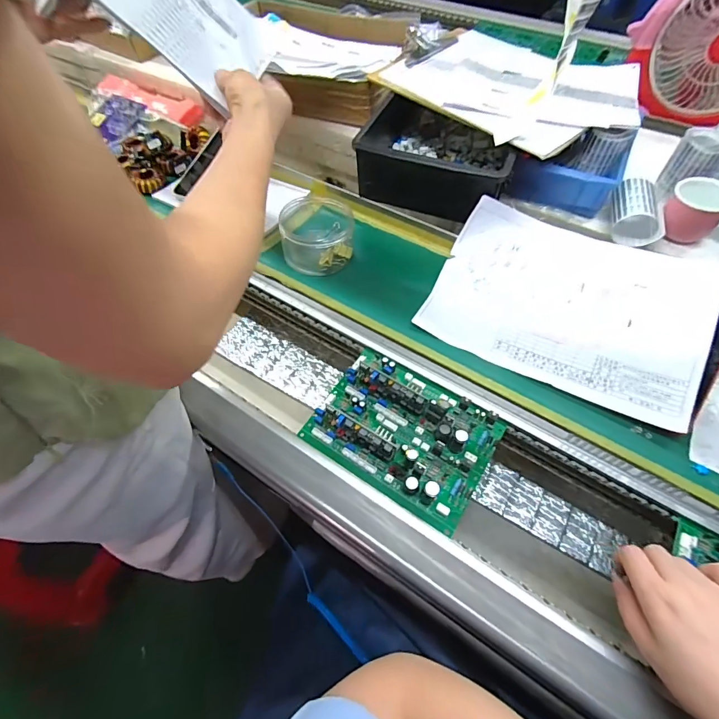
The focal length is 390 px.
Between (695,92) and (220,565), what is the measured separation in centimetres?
118.2

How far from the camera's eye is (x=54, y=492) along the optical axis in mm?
309

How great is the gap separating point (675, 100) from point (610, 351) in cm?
56.0

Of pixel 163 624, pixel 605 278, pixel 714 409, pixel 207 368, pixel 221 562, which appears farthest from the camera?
pixel 163 624

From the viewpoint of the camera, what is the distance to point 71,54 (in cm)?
85.8

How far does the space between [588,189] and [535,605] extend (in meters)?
0.475

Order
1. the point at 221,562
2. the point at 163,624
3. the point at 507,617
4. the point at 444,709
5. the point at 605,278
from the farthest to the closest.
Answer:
1. the point at 163,624
2. the point at 221,562
3. the point at 605,278
4. the point at 507,617
5. the point at 444,709

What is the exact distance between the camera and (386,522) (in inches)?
13.91

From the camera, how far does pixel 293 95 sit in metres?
0.584

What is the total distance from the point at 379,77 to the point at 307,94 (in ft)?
0.361

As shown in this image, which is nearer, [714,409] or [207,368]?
[714,409]

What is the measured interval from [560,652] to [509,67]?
0.692m

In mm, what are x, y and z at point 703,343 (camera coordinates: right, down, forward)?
(355, -16, 403)

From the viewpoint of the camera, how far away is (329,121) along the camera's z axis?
2.111 feet

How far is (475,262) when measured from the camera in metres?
0.505

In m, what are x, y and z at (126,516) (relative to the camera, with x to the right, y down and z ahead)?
(-0.236, 0.159, 0.395)

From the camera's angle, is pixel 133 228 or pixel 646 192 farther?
pixel 646 192

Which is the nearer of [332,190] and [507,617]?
[507,617]

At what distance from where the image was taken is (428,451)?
1.298ft

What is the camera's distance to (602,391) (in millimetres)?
412

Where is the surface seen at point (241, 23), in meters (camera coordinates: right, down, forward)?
(-0.126, -0.359, 0.416)

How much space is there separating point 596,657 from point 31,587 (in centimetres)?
93.6

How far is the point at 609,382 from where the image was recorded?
415mm
